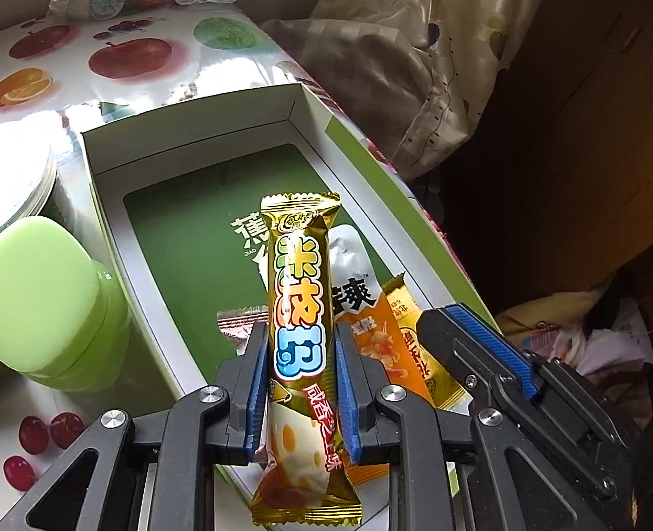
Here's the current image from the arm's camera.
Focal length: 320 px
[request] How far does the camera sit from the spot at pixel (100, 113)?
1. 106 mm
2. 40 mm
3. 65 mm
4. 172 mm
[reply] 4
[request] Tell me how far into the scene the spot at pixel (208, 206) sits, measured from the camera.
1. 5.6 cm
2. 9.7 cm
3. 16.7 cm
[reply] 3
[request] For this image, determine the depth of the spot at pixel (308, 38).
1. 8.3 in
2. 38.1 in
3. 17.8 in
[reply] 3
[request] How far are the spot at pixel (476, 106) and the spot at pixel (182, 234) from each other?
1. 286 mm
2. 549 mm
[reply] 2
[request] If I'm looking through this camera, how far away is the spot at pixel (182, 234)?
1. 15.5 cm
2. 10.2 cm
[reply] 1
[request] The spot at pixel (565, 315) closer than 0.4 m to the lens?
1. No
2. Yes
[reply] 1
